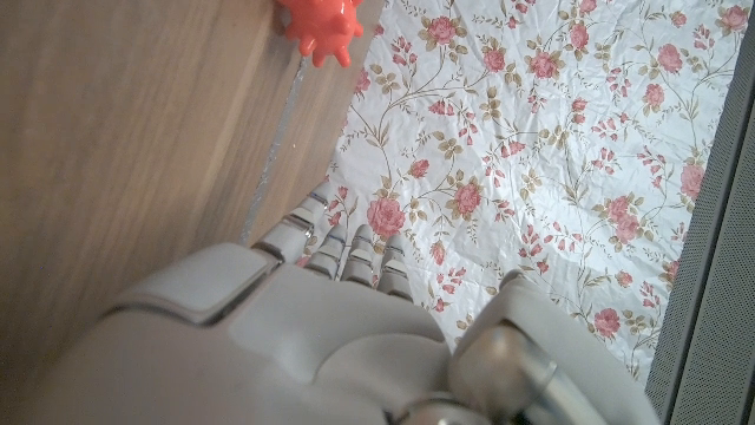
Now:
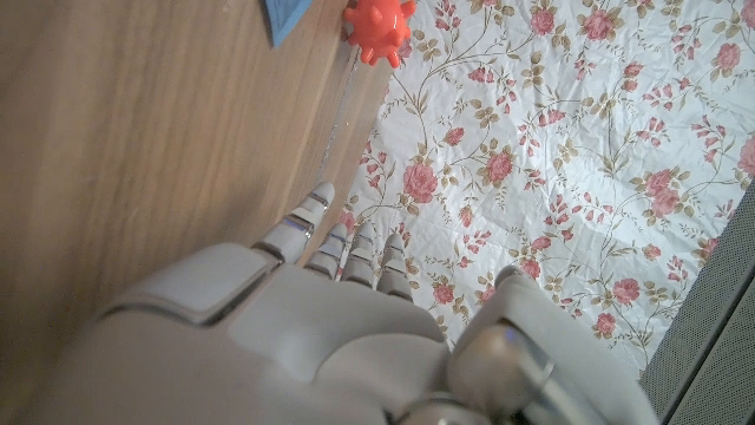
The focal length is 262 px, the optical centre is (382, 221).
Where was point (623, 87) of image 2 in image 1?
[573, 120]
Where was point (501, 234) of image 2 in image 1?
[477, 270]
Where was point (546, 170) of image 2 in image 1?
[514, 200]
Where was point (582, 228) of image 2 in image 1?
[556, 258]
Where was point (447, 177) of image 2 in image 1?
[415, 211]
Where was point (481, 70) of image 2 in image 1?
[441, 103]
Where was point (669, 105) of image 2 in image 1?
[615, 136]
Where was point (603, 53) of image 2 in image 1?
[551, 90]
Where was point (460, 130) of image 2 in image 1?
[425, 162]
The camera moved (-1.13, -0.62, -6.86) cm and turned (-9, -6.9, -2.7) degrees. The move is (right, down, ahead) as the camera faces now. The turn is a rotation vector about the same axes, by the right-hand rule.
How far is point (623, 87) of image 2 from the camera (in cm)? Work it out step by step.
Same point in image 1: (573, 120)
Lens distortion: small, but non-square pixels can throw off triangulation
Depth by eye ≈ 55.8 cm
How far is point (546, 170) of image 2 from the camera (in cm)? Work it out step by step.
Same point in image 1: (514, 200)
Lens distortion: small
Without the rotation = (514, 200) rotated by (9, 6.9, 2.7) degrees = (562, 162)
Parallax in x = 562 − 546 = 16 px
Pixels from centre = 562 − 382 = 180 px
Depth = (focal length × move right − pixels from centre × move ahead) ÷ parallax = (262 × (-1.13) − 180 × (-6.86)) ÷ 16 = (-296.06 − (-1234.8)) ÷ 16 = 938.74 ÷ 16 = 58.7 cm
